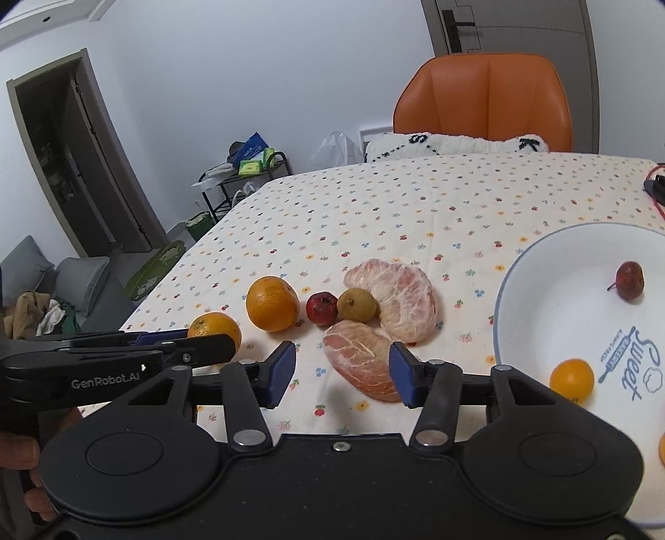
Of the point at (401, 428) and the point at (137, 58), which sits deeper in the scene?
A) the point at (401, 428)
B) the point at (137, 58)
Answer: B)
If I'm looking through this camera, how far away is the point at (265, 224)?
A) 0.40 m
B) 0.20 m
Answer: A)
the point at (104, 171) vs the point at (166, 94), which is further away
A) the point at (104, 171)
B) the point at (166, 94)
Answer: A)
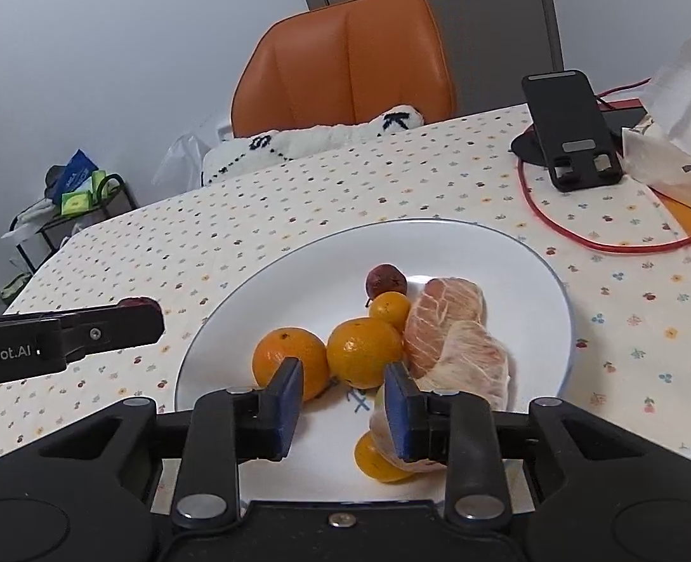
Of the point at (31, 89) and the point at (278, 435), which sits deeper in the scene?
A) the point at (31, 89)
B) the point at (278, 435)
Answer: A)
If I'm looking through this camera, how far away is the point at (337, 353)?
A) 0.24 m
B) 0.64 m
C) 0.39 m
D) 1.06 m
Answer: A)
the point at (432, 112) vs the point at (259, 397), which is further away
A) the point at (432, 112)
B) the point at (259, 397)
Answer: A)
